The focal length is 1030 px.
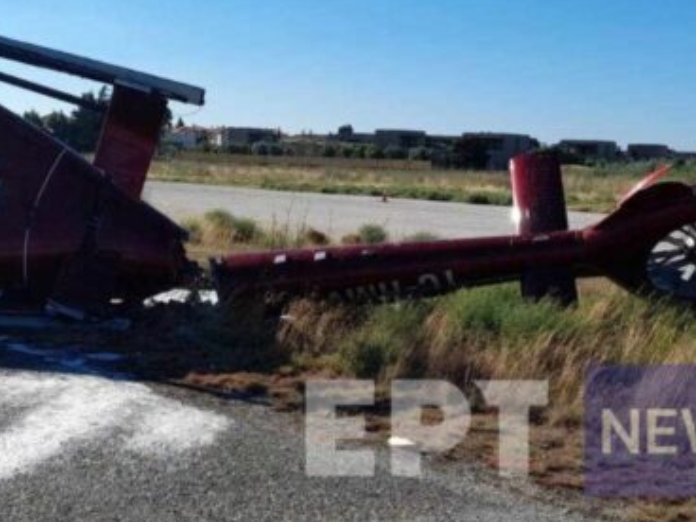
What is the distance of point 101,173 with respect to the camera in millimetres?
8292

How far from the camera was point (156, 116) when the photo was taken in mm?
8915

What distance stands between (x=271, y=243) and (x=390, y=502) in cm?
1138

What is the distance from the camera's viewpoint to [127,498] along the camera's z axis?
4654 mm

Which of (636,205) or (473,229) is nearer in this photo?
(636,205)

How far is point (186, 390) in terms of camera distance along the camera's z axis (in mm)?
6680

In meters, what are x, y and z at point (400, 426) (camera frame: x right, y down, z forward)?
(0.30, 0.96, 6.08)

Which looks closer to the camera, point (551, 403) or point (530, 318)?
point (551, 403)

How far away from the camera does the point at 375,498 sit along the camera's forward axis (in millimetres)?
4863

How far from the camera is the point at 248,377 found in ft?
23.0

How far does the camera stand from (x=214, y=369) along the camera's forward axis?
7.23 metres

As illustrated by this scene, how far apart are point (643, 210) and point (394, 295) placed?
213 cm

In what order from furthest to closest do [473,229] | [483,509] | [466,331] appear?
1. [473,229]
2. [466,331]
3. [483,509]

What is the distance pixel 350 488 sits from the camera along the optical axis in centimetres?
497

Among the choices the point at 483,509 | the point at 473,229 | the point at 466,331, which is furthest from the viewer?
the point at 473,229

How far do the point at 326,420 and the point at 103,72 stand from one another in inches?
161

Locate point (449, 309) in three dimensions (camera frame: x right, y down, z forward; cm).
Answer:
(80, 38, 832)

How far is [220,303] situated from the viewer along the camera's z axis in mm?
8511

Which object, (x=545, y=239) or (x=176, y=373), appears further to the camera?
(x=545, y=239)

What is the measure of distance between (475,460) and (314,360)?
2.11 meters

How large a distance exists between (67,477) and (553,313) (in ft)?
14.8

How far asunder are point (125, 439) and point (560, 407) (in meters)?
2.69

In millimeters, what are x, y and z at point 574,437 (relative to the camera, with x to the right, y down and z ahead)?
(1276, 1004, 6013)
